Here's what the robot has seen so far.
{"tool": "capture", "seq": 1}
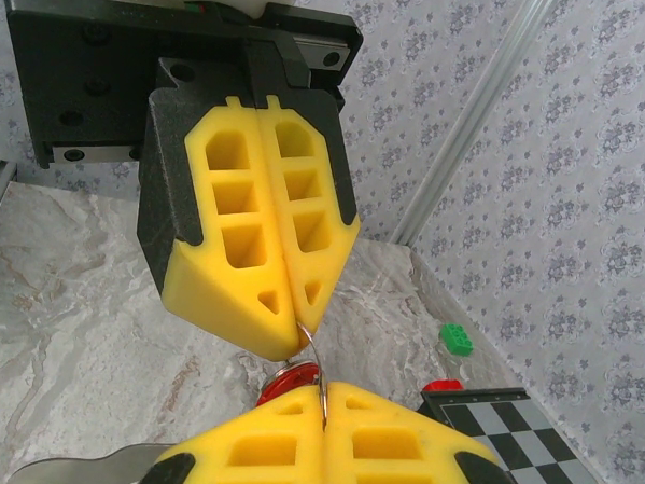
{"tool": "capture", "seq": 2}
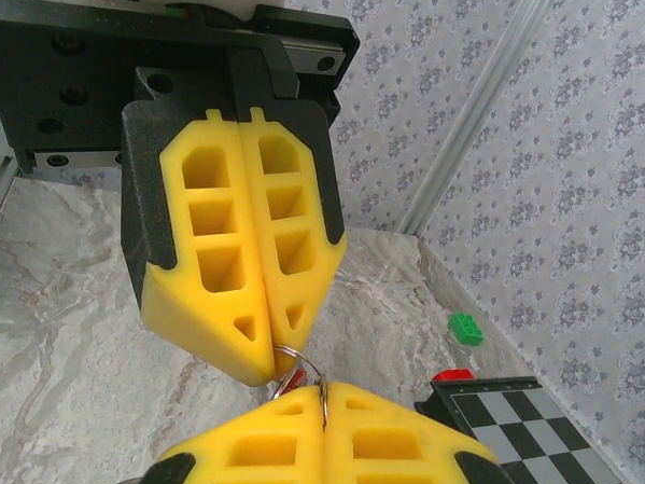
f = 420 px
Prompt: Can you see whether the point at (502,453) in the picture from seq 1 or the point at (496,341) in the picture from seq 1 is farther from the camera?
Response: the point at (496,341) in the picture from seq 1

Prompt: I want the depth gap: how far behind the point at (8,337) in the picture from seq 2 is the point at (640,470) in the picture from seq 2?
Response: The point at (640,470) in the picture from seq 2 is 15.7 cm farther back.

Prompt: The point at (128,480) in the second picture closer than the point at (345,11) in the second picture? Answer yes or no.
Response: yes

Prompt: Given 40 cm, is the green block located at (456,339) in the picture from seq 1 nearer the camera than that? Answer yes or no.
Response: no

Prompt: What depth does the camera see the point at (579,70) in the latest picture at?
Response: Maybe 65.8 cm.

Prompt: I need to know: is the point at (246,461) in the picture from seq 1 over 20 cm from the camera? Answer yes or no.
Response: no

